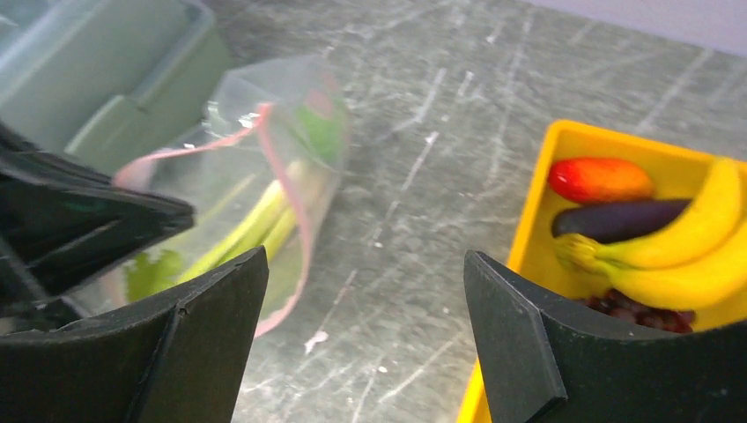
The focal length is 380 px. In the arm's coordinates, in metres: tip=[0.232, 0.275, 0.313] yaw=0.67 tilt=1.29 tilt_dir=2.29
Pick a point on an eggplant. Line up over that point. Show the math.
Eggplant: at (613, 222)
Where the gripper would land: (423, 336)
Offset right in the image: about 0.208 m
Offset up in the image: about 0.106 m
Image right, in the arm's axes = (cos(yaw), sin(yaw)) = (cos(0.67), sin(0.67)) = (0.784, 0.621)
Image up, in the arm's axes = (-sin(yaw), cos(yaw)) = (-0.621, 0.784)
Move = offset right * image right + offset up * image up = 0.208 * (0.784, 0.621) + 0.106 * (-0.621, 0.784) = (0.097, 0.212) m
New position = tip + move = (0.232, 0.275) + (0.097, 0.212) = (0.329, 0.487) m
Distance to move = sqrt(0.097^2 + 0.212^2) = 0.233 m
Lined up already (within 0.02 m)? 0.233 >= 0.02, so no
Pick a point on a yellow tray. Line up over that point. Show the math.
Yellow tray: at (676, 165)
Where the gripper would land: (423, 336)
Offset right in the image: about 0.288 m
Offset up in the image: about 0.171 m
Image right, in the arm's axes = (cos(yaw), sin(yaw)) = (cos(0.67), sin(0.67)) = (0.784, 0.621)
Image up, in the arm's axes = (-sin(yaw), cos(yaw)) = (-0.621, 0.784)
Move = offset right * image right + offset up * image up = 0.288 * (0.784, 0.621) + 0.171 * (-0.621, 0.784) = (0.120, 0.313) m
New position = tip + move = (0.232, 0.275) + (0.120, 0.313) = (0.352, 0.588) m
Distance to move = sqrt(0.120^2 + 0.313^2) = 0.335 m
Lined up already (within 0.02 m)? 0.335 >= 0.02, so no
